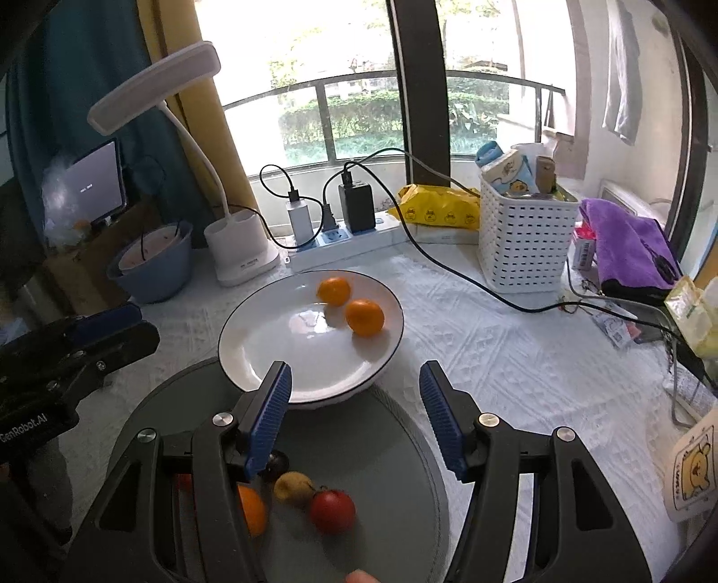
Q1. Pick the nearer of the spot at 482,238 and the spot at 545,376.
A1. The spot at 545,376 is nearer.

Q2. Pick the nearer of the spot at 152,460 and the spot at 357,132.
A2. The spot at 152,460 is nearer.

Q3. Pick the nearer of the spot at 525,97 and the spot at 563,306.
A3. The spot at 563,306 is nearer.

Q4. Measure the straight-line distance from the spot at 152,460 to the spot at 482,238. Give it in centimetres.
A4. About 36.2cm.

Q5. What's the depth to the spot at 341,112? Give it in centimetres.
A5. It's roughly 158.8cm from the lens.

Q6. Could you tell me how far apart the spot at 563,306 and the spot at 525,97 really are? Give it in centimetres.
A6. It's about 206.0cm.

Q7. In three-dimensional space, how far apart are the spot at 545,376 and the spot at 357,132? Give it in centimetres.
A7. Looks like 192.4cm.

